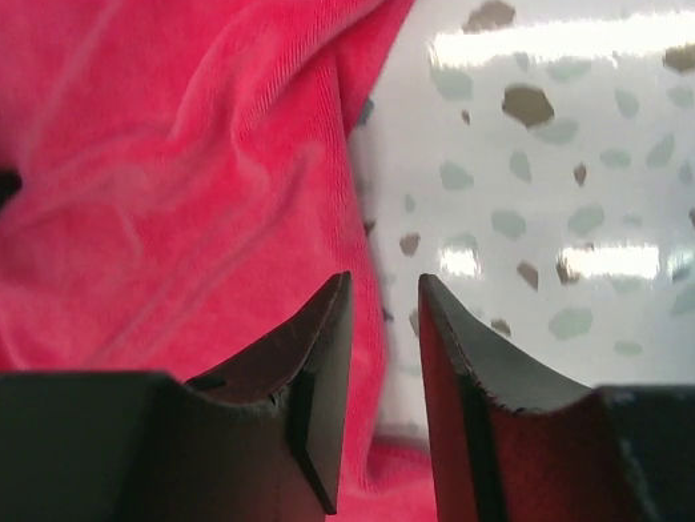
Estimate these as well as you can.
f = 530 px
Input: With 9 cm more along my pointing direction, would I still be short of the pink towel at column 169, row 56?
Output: yep
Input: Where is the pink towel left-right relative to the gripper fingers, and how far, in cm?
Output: left 10 cm
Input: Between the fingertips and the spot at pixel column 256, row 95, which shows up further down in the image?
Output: the fingertips
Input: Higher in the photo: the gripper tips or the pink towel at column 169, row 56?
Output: the pink towel at column 169, row 56
